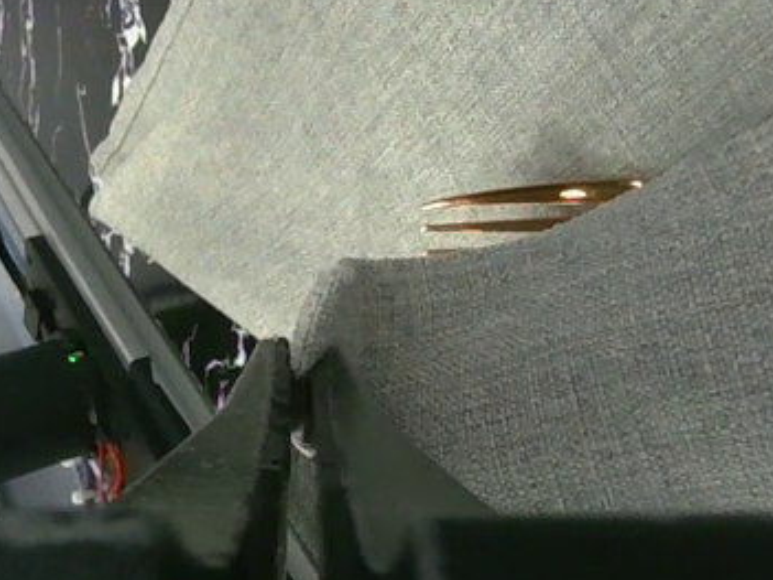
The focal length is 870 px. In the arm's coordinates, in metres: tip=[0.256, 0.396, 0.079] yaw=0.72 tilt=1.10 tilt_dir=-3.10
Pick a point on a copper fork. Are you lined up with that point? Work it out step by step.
Copper fork: at (551, 203)
Spot straight below the gripper: (553, 293)
Error right in the picture ~ 0.006 m
Error up in the picture ~ 0.022 m
Picture right, in the arm's axes = (cos(yaw), sin(yaw)) = (cos(0.72), sin(0.72)) = (0.752, 0.659)
Picture up, in the arm's axes = (-sin(yaw), cos(yaw)) = (-0.659, 0.752)
Move = error right * picture right + error up * picture up = 0.006 * (0.752, 0.659) + 0.022 * (-0.659, 0.752) = (-0.010, 0.020) m
Target = tip + move = (0.256, 0.396) + (-0.010, 0.020) = (0.246, 0.416) m
Distance to move = sqrt((-0.010)**2 + 0.020**2) = 0.022 m
Lined up (within 0.02 m)? 0.022 >= 0.02, so no
